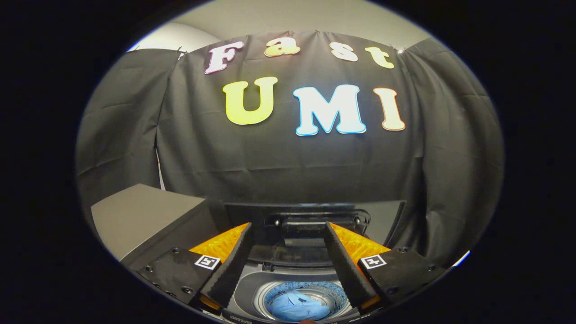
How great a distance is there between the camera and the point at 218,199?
31.23 inches

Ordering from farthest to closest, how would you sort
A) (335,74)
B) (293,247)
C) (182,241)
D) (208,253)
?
(335,74) > (293,247) > (182,241) > (208,253)

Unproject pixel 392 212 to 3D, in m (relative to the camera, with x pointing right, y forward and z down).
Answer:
(0.208, 0.239, 0.105)

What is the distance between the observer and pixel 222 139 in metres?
0.743

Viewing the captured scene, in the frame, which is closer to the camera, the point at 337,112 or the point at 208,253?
the point at 208,253

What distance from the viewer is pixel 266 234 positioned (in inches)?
10.59

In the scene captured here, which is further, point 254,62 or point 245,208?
point 254,62

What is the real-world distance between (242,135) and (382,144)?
0.747 metres

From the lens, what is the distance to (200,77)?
0.627 m

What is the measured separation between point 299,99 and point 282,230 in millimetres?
689

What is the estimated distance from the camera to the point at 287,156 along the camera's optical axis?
0.741 meters

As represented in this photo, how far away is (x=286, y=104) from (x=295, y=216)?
65.6cm

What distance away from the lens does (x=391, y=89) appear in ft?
1.905

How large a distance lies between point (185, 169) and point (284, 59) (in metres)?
0.962

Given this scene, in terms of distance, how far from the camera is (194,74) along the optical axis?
606 mm

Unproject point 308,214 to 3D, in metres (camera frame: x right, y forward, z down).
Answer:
(0.030, 0.246, 0.094)

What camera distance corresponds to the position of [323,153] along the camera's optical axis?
71.0 centimetres
